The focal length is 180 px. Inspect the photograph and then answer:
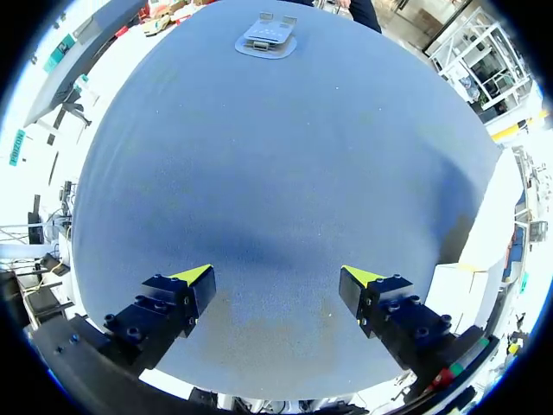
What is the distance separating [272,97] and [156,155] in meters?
0.136

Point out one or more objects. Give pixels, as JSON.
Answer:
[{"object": "phone stand", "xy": [267, 37]}]

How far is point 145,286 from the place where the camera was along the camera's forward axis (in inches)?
2.49

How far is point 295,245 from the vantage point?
15.6cm

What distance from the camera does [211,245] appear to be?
0.149m

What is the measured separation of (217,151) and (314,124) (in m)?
0.101

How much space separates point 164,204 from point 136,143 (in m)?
0.085

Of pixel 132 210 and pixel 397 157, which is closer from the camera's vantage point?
pixel 132 210

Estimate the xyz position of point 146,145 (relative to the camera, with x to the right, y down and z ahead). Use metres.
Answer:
(-0.143, -0.062, 0.153)

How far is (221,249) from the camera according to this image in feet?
0.492

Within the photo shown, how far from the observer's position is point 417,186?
0.584ft

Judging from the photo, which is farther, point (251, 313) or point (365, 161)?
point (365, 161)

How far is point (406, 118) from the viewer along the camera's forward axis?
0.191 m

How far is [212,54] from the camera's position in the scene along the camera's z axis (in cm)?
17.5

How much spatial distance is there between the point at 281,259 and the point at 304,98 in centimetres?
16.7

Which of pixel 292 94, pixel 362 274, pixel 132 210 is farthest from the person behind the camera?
pixel 292 94

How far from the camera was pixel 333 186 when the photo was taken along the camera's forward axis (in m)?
0.166

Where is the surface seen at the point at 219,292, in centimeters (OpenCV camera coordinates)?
(-5.3, 8.1, 14.5)
